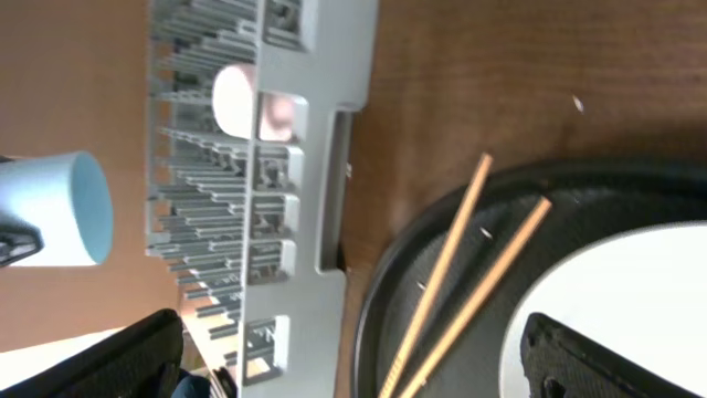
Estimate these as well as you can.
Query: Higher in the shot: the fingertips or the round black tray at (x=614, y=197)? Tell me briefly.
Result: The round black tray at (x=614, y=197) is higher in the shot.
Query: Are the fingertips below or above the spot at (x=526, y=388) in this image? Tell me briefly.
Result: In the image, the fingertips are above the spot at (x=526, y=388).
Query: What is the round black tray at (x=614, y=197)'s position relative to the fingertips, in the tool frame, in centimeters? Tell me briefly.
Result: Looks like 12.6 centimetres to the right, 0.1 centimetres up and 8.4 centimetres forward.
